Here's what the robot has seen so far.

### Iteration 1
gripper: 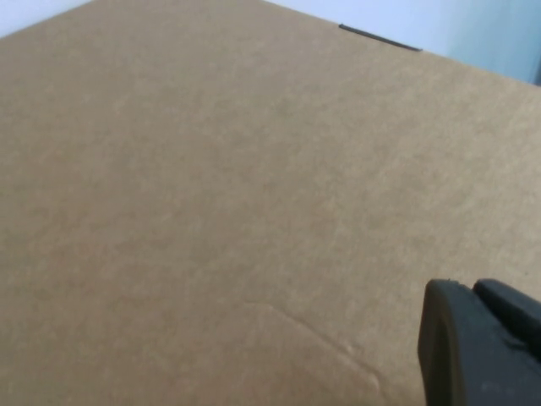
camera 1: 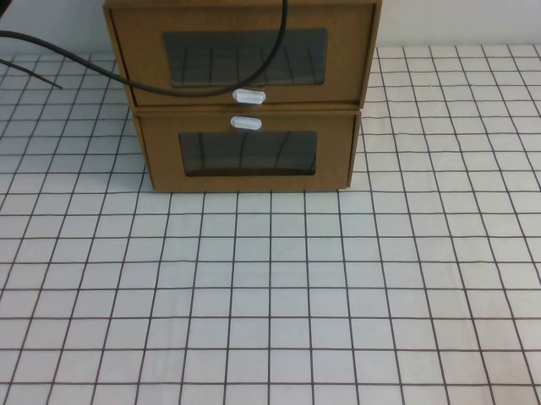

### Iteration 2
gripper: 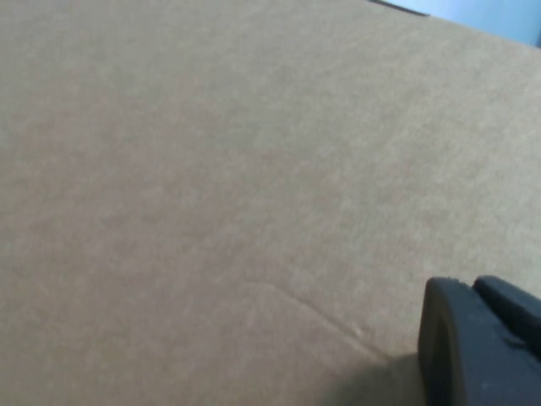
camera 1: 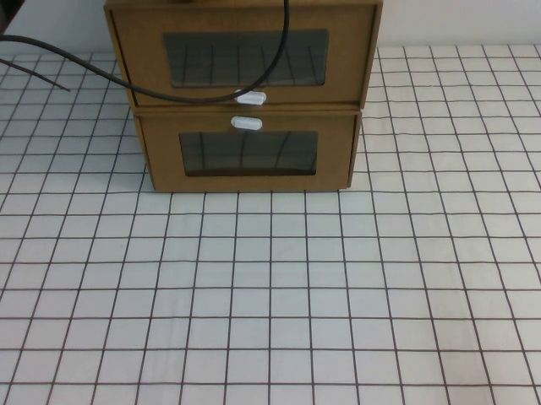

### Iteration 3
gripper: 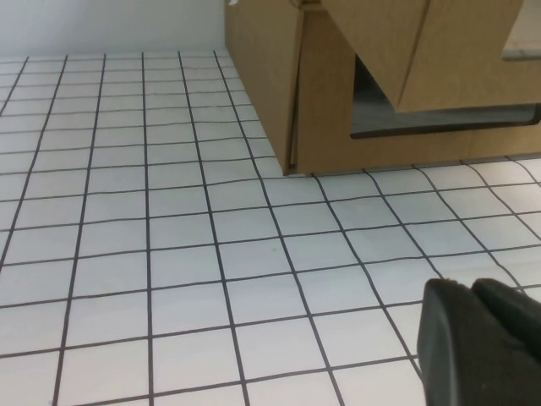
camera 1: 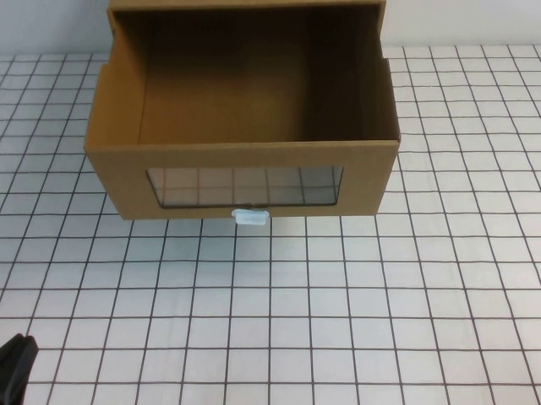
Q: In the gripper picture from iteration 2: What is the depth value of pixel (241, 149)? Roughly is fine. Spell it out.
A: nineteen centimetres
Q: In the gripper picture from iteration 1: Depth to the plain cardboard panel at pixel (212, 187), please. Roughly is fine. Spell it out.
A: twenty centimetres
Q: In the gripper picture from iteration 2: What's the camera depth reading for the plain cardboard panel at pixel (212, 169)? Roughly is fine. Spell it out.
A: eighteen centimetres
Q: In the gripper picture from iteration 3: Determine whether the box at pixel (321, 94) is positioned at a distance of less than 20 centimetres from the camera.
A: no
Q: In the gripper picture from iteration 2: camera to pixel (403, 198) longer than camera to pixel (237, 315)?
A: yes
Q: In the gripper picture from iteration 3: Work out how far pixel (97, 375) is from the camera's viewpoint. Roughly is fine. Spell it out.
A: twenty-seven centimetres
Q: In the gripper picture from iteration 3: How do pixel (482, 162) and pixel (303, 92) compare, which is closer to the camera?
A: pixel (303, 92)
